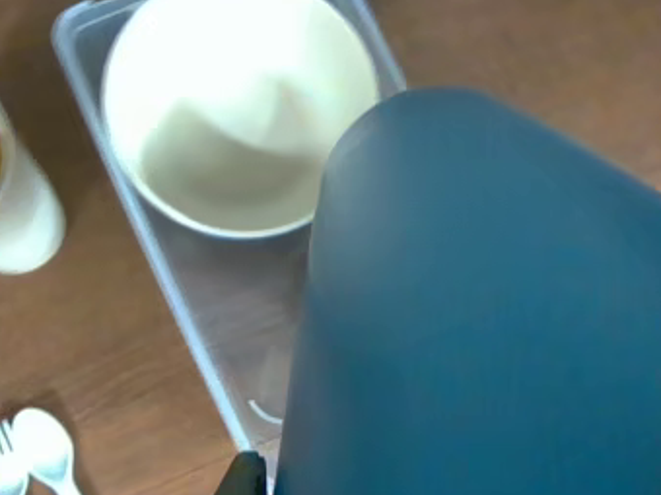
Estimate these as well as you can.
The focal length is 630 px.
1. What's the distance from my viewpoint to the surface at 255,177? A rough figure will do.
45 cm.
2. The surface at 310,117 is how far from the surface at 644,121? A rough figure will do.
29 cm.
3. How far off is the surface at 310,117 from whoever took this picture? A rough figure will do.
46 cm.
4. What's the difference between how far the surface at 644,121 is and how far the surface at 166,150 is from the camera? A rough figure will do.
12 cm.
5. distance camera the surface at 63,466
A rough figure will do.
41 cm.
6. Let me know the depth of the surface at 133,94. A rough figure will do.
39 cm.
7. Could you tell me how far apart the surface at 133,94 and the surface at 166,150 really are? A rough figure will do.
5 cm.
